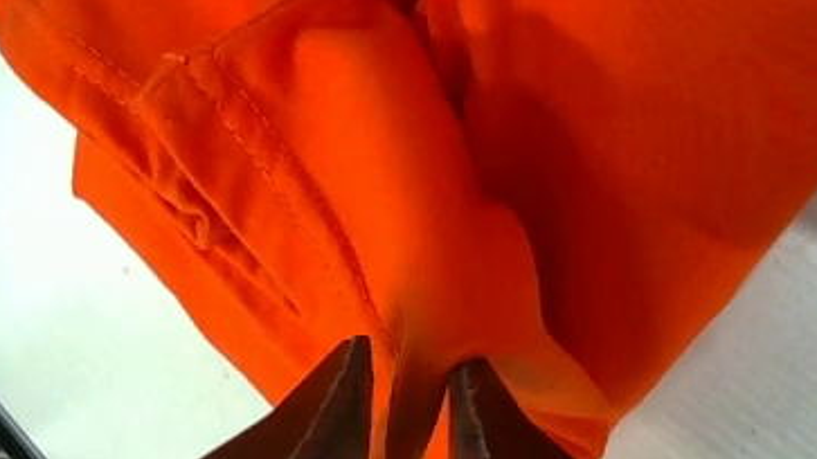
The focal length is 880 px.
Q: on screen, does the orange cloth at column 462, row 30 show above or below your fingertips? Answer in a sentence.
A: The orange cloth at column 462, row 30 appears above the fingertips in the picture.
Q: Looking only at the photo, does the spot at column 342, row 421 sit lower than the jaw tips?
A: Yes.
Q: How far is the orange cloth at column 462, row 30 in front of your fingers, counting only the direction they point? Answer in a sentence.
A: Only counting the approach direction, the orange cloth at column 462, row 30 is forward of the fingertip plane by 2.8 inches.
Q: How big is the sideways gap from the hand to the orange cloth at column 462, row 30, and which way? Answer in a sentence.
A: The horizontal offset in the image from the tool tip to the orange cloth at column 462, row 30 is 0.4 inches right.
